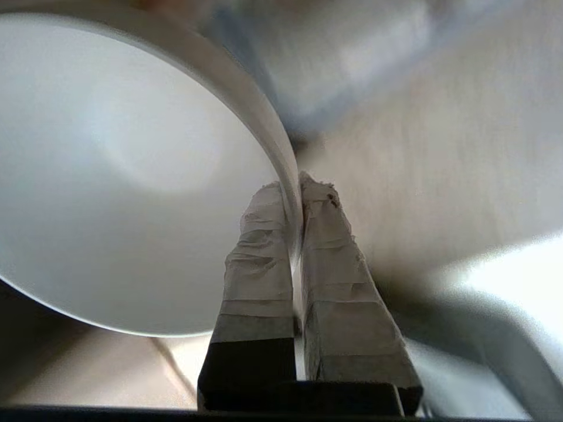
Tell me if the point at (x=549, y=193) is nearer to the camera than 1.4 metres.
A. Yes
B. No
A
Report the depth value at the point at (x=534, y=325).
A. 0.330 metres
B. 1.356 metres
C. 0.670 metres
C
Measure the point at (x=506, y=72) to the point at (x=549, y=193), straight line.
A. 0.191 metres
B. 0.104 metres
A
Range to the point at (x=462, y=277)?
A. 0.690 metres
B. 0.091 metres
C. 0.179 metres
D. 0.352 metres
A
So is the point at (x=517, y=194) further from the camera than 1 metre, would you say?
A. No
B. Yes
A
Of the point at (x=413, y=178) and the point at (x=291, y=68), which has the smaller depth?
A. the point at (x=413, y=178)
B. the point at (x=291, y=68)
B
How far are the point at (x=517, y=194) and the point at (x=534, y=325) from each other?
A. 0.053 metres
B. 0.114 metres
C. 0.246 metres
C
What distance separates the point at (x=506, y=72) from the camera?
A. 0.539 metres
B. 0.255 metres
A
